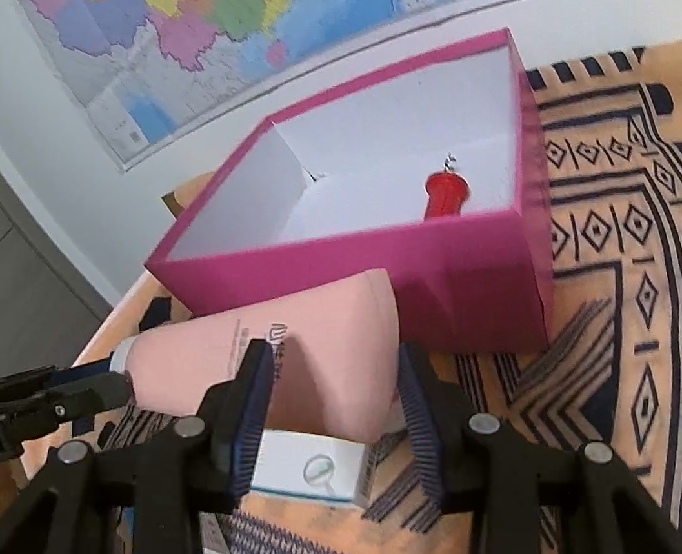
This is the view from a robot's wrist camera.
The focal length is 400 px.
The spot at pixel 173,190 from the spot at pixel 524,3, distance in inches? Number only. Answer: 24.7
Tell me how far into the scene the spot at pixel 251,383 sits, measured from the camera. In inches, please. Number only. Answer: 3.8
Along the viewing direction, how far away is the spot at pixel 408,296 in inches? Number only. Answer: 8.0
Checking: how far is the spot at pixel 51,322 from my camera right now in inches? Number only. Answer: 45.6
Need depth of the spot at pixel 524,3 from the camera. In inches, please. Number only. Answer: 10.7
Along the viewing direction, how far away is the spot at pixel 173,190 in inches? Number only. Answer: 26.4
